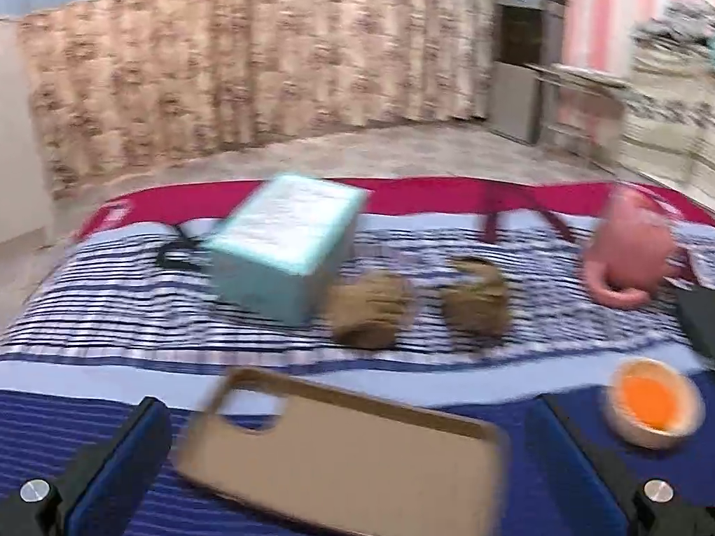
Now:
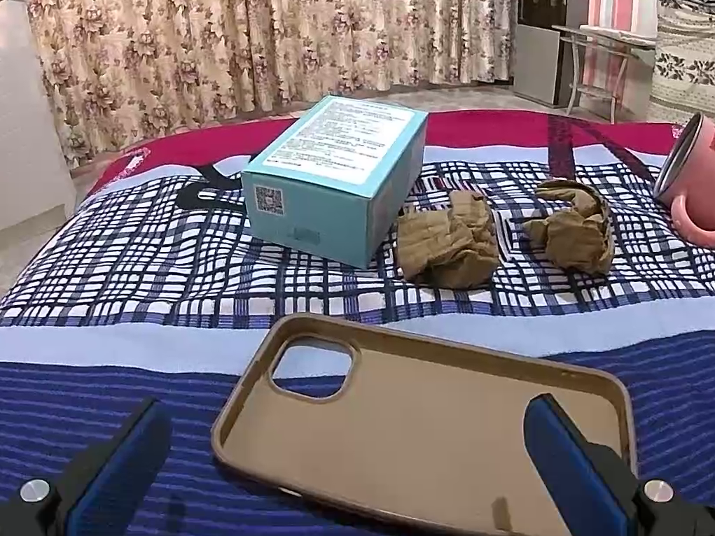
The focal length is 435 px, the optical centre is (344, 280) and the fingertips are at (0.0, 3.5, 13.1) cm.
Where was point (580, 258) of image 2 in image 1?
[476, 325]
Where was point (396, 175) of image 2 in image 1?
[328, 253]
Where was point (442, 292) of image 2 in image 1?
[357, 351]
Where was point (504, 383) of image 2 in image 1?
[399, 426]
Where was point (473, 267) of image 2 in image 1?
[380, 334]
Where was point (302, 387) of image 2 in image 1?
[247, 422]
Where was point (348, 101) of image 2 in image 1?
[299, 178]
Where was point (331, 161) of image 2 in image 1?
[276, 240]
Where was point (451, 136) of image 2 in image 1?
[394, 203]
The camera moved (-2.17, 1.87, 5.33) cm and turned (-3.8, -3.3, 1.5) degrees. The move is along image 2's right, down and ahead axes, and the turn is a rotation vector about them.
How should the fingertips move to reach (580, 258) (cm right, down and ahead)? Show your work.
Match in image 1: (476, 325)
Lens distortion: too large to triangulate
Depth ≈ 19.3 cm
Right of the camera ≈ 11.7 cm
Down from the camera ≈ -1.1 cm
From the fingertips = (right, down, depth) - fingertips = (11.7, -1.1, 19.3) - (0.0, 3.5, 13.1) = (11.7, -4.6, 6.2) cm
Between the fingers? no
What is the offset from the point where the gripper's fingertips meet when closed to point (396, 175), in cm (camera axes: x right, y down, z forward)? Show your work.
Match in image 1: (328, 253)
Lens distortion: small
With the camera's turn undone = (328, 253) rotated by (3.8, 3.3, -1.5) degrees = (352, 224)
Disparity in y = 224 - 175 = 49 px
Pixels from centre = 224 - 280 = -56 px
Depth = (focal length × move down - pixels from centre × move ahead) / disparity = (435 × 1.87 - (-56) × 5.33) / 49 = (813.45 - (-298.48)) / 49 = 1111.93 / 49 = 22.7 cm
Right of the camera = (x - centre x) × depth / focal length = (396 - 344) × 22.7 / 435 = 2.7 cm
Down from the camera = (y - centre y) × depth / focal length = (175 - 280) × 22.7 / 435 = -5.5 cm
From the fingertips = (right, down, depth) - fingertips = (2.7, -5.5, 22.7) - (0.0, 3.5, 13.1) = (2.7, -9.0, 9.6) cm
Between the fingers? no
